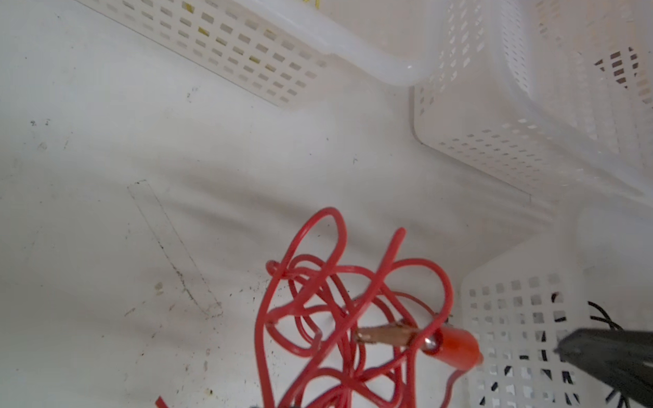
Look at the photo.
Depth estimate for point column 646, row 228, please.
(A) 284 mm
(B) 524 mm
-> A
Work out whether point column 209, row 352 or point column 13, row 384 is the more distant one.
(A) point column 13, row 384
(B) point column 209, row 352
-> B
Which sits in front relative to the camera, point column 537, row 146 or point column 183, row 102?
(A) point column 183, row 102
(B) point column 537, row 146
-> A
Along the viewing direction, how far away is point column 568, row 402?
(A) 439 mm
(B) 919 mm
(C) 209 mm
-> C
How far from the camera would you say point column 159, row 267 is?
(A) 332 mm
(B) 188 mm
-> B
